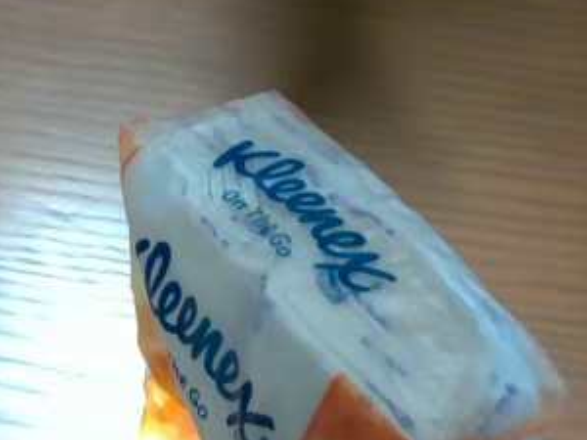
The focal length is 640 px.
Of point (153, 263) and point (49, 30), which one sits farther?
point (49, 30)

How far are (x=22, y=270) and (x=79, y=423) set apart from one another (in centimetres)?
5.2

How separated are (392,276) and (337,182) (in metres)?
0.017

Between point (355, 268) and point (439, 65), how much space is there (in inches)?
4.61

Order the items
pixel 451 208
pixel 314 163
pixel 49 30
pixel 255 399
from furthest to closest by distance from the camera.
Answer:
pixel 451 208 → pixel 49 30 → pixel 314 163 → pixel 255 399

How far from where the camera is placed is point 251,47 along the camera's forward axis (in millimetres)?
170

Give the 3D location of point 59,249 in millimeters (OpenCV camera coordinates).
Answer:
(-66, 9, 180)

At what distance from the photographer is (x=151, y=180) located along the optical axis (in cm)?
8.4

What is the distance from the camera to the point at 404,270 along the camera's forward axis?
0.241 feet

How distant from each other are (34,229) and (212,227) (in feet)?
0.396

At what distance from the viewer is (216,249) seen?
0.242 feet

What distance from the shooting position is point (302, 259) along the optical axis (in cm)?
7.2

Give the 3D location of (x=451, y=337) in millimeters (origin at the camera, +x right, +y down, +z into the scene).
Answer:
(17, 13, 68)

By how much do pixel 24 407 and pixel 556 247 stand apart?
170mm

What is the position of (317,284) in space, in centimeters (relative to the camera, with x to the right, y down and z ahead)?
(0.3, 0.7, 7.0)

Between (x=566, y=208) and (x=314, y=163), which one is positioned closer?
(x=314, y=163)

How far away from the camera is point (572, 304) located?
0.196 meters

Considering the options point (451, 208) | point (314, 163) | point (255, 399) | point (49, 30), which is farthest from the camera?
point (451, 208)

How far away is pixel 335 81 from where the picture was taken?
173 mm

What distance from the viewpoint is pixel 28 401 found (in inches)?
7.57

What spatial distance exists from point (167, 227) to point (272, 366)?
0.024 m

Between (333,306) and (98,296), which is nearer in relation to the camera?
(333,306)

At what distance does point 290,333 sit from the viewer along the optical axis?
0.214 feet
